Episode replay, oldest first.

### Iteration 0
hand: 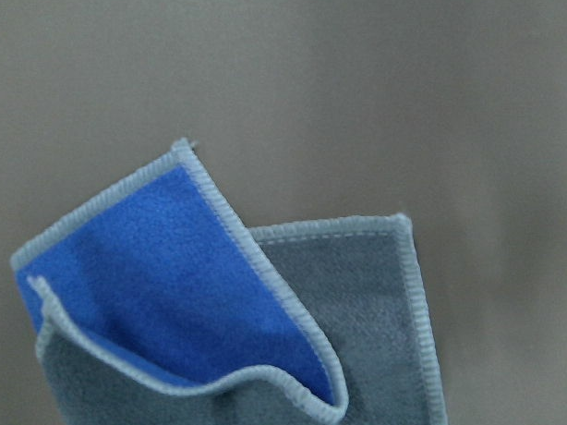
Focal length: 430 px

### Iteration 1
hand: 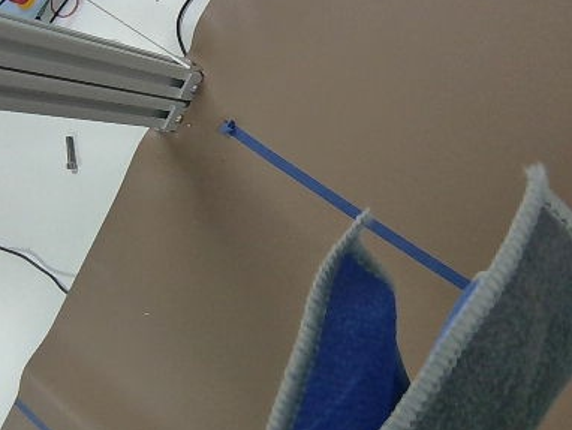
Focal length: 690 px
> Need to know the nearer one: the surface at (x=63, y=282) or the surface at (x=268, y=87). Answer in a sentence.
Depth-wise, of the surface at (x=63, y=282) and the surface at (x=268, y=87), the nearer is the surface at (x=268, y=87).
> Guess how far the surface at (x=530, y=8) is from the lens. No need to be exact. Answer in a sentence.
The z-distance from the camera to the surface at (x=530, y=8) is 54 centimetres.
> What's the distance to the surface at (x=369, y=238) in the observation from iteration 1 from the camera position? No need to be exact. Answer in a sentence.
From the lens, the surface at (x=369, y=238) in the observation from iteration 1 is about 60 centimetres away.
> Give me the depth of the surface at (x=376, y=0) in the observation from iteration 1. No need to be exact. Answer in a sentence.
By my estimate, the surface at (x=376, y=0) in the observation from iteration 1 is 58 centimetres from the camera.
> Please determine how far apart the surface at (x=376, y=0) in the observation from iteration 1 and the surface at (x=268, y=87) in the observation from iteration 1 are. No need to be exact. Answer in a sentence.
The 3D distance between the surface at (x=376, y=0) in the observation from iteration 1 and the surface at (x=268, y=87) in the observation from iteration 1 comes to 12 centimetres.
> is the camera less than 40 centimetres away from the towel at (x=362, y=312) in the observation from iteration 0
yes
